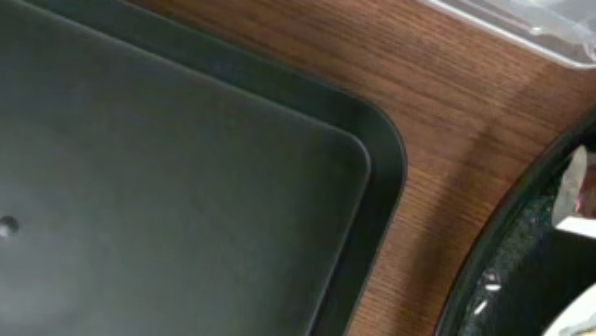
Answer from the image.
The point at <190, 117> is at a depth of 10.0 inches.
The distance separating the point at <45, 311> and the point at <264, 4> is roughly 5.9 inches.
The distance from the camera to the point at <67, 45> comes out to 10.2 inches.
